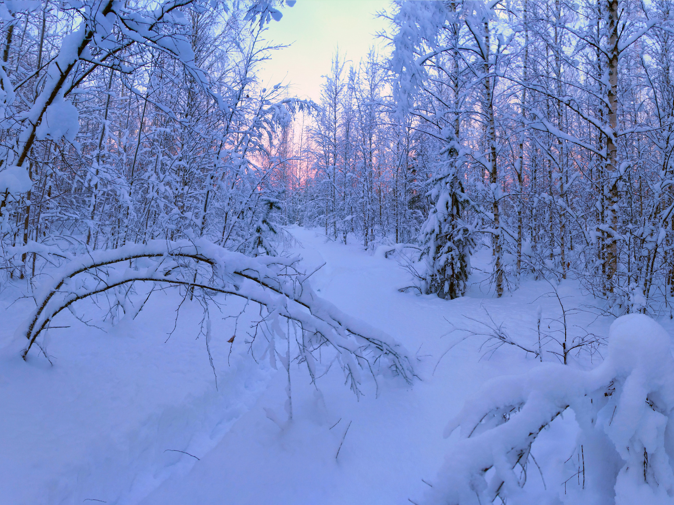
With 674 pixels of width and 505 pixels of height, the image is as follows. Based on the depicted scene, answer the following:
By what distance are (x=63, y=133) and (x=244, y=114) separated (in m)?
5.23

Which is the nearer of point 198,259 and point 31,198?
point 198,259

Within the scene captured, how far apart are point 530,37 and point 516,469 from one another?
11515mm

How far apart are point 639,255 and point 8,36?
9214 mm

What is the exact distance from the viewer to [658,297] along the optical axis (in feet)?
19.2

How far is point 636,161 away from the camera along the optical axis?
15.6ft

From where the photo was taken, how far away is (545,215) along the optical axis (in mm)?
12129

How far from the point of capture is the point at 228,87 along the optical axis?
418 cm

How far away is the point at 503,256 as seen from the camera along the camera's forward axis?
10761 mm

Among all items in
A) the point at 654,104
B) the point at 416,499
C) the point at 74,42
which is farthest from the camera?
the point at 654,104

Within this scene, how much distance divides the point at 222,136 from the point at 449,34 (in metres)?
5.07

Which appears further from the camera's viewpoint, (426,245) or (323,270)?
(323,270)

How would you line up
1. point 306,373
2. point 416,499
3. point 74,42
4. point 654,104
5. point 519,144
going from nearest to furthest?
point 416,499 < point 74,42 < point 306,373 < point 519,144 < point 654,104

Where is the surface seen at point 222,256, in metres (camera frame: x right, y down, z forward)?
(-0.83, 0.03, 2.83)

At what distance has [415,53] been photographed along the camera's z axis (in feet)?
22.3

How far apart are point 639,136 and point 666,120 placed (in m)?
4.76

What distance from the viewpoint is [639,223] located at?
19.8 ft

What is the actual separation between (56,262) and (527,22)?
28.5 feet

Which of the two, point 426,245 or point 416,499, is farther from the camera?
point 426,245

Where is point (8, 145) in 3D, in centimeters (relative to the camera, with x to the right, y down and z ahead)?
(-240, -79, 300)

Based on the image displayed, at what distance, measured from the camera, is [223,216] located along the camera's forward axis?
10.6 metres

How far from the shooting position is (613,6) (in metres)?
4.63

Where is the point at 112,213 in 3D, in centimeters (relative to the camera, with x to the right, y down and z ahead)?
(-619, -110, 1100)
